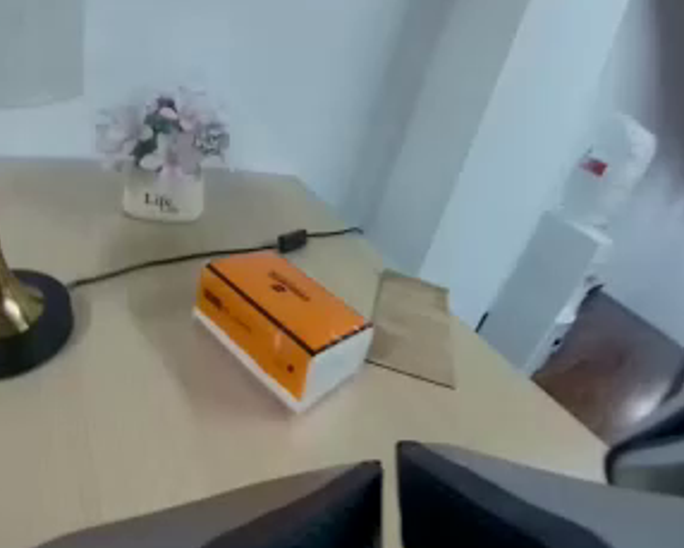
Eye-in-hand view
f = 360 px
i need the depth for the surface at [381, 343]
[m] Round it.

Roughly 0.42 meters.

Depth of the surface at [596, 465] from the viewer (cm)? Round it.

Around 32 centimeters.

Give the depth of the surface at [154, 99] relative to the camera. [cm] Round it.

43 centimeters from the camera.

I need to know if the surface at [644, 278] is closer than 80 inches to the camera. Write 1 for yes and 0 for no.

0

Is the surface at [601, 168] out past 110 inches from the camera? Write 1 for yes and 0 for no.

0

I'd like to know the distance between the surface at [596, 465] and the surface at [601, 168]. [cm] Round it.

They're about 129 centimeters apart.

